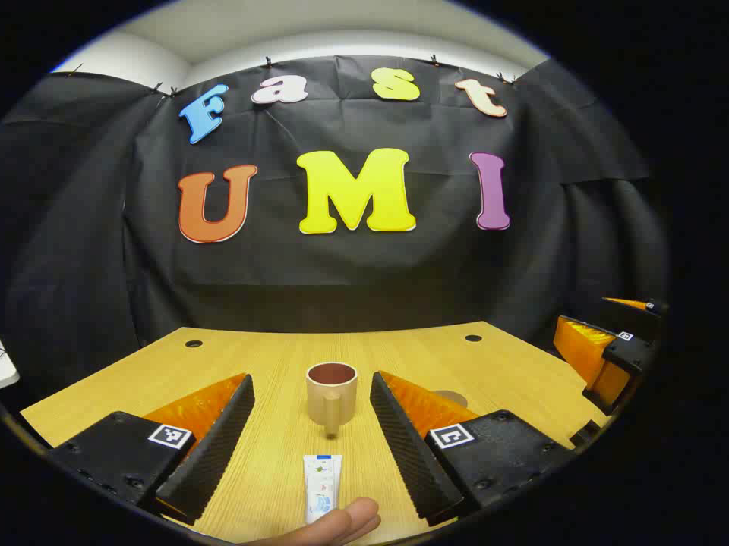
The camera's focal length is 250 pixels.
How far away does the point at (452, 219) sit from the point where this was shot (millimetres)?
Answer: 727 millimetres
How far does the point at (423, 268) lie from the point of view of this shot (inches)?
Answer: 28.8 inches
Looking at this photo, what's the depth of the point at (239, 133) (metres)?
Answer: 0.652 metres
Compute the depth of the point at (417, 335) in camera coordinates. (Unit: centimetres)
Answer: 66.0 centimetres
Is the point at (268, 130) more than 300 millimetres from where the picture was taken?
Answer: yes
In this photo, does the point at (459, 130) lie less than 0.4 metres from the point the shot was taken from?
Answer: no
